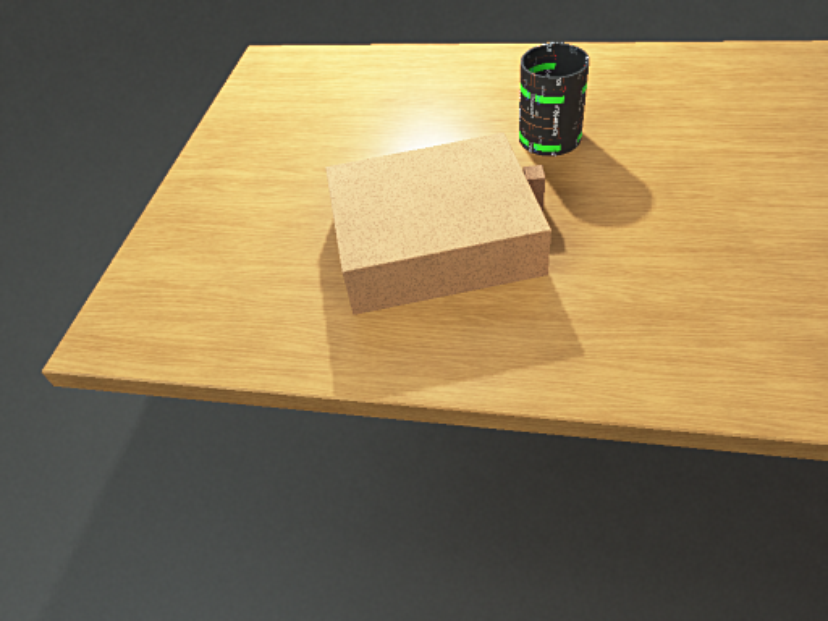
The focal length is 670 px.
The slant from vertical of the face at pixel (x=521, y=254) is 0°.
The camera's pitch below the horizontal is 49°.
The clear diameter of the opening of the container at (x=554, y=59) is 8 cm.
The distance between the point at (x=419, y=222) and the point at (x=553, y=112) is 24 cm.
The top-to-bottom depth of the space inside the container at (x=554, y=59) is 11 cm.
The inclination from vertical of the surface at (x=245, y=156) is 90°.
